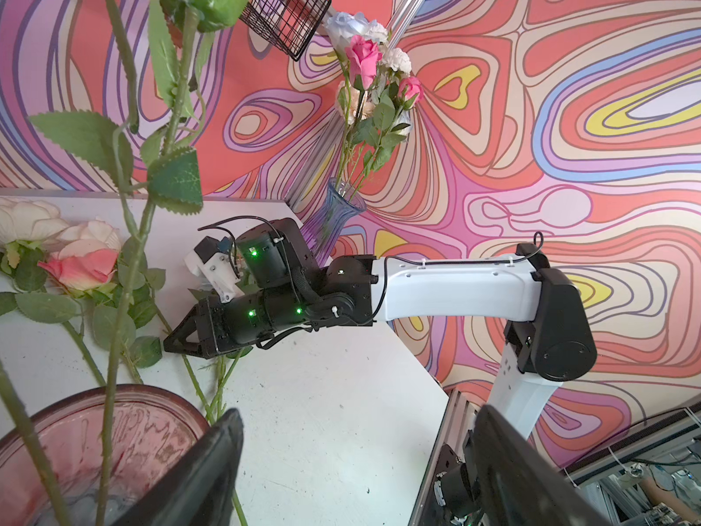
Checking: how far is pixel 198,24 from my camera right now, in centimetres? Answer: Approx. 15.9 cm
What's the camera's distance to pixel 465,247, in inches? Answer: Approx. 29.4 in
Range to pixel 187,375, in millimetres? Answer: Approx. 407 mm
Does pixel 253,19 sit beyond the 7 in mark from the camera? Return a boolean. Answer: True
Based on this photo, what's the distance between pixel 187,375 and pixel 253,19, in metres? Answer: Approx. 0.493 m
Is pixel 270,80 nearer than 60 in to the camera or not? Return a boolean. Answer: True
